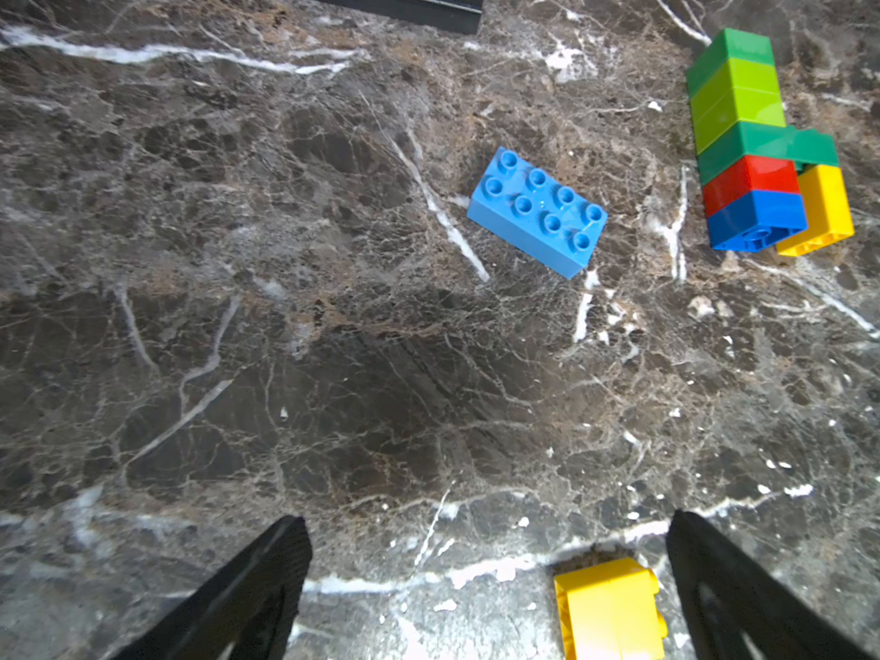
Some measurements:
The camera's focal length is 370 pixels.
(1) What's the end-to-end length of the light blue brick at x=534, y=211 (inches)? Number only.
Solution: 2.4
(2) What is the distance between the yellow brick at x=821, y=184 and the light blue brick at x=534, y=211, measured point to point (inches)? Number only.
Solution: 6.5
